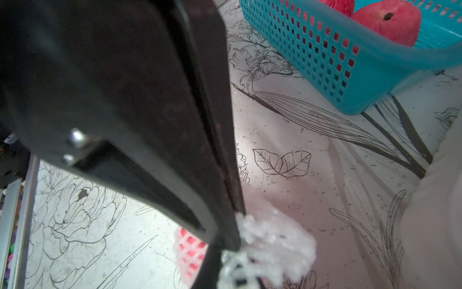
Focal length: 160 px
Q1. If you counted objects on each side of the photo's vertical midline, which side's count, left or right, would leave out the red apple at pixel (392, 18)? Answer in JSON.
A1. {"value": "left"}

Q2. To centre the red apple in the photo, should the red apple be slid right or left, as seen from the camera? Answer in JSON.
A2. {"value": "left"}

